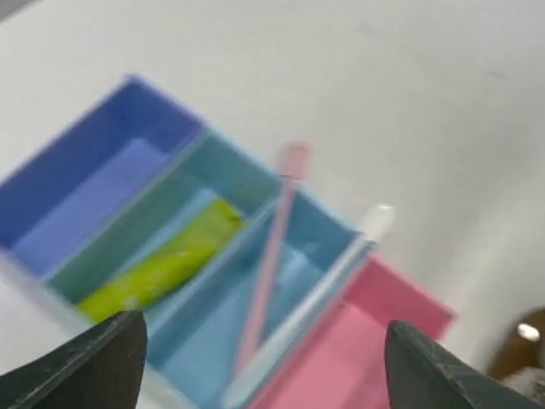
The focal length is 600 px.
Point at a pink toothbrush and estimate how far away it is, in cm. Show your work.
Location: (293, 163)
Edge pixels: (250, 359), (298, 141)
Size in pixels = sqrt((298 - 250)^2 + (359 - 141)^2) = 223 px
True size: about 15.7 cm
Depth = focal length * true size / size in pixels = 600 * 15.7 / 223 = 42.2 cm
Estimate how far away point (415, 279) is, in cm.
49.5
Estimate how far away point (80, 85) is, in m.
0.528
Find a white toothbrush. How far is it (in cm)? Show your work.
Location: (381, 218)
Edge pixels: (226, 408), (390, 206)
Size in pixels = sqrt((390 - 226)^2 + (408 - 206)^2) = 260 px
True size: about 18.0 cm
Depth = focal length * true size / size in pixels = 600 * 18.0 / 260 = 41.5 cm
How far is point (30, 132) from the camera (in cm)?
50.0
